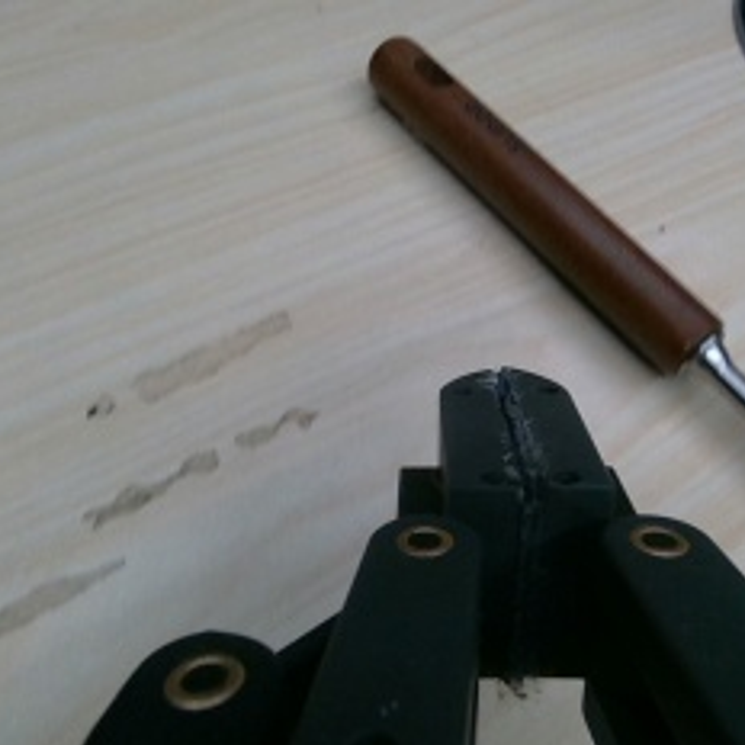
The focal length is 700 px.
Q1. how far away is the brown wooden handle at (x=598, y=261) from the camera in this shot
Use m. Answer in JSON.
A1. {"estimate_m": 0.170}

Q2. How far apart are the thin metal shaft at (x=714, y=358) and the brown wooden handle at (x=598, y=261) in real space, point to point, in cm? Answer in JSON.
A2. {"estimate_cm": 3.6}

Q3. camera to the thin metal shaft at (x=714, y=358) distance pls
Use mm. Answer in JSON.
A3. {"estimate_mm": 163}

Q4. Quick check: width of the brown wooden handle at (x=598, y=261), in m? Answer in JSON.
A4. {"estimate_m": 0.017}

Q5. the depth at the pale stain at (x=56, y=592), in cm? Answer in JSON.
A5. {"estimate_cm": 13.7}

